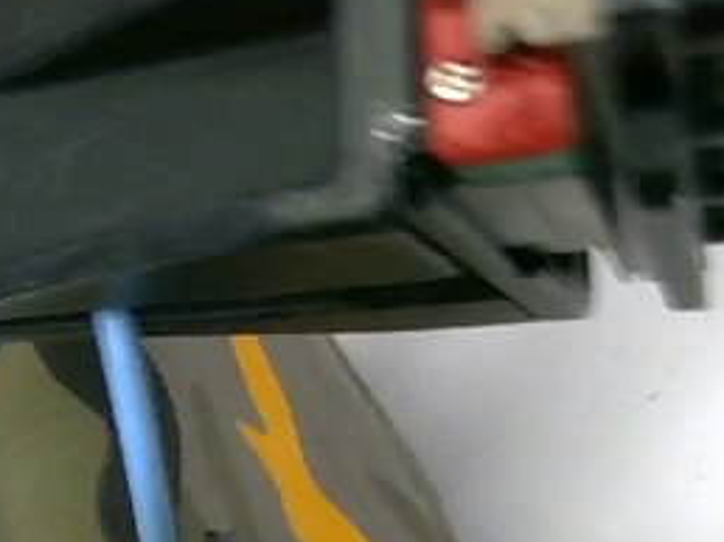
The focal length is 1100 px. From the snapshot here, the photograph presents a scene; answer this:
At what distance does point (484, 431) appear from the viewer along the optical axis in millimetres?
499

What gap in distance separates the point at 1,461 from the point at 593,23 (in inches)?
6.80

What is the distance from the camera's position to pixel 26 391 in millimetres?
212

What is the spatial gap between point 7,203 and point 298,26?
0.032 m

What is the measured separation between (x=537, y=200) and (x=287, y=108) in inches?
1.00

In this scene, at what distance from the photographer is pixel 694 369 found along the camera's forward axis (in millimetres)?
505

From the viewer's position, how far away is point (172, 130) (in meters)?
0.095

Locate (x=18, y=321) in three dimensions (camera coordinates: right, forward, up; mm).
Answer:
(-35, 110, -5)

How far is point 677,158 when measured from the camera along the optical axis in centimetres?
8.3

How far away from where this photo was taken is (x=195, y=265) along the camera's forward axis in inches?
3.54

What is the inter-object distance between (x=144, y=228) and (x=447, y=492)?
0.408 metres

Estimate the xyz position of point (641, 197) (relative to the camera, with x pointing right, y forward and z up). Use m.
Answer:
(0.020, 0.084, 0.005)

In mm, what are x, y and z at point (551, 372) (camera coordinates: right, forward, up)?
(85, 512, -47)

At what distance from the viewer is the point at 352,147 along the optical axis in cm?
7.7

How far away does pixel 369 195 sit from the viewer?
75mm

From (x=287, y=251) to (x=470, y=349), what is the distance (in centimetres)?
44.5

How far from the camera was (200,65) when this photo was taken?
0.317 feet

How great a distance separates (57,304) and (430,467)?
0.403m
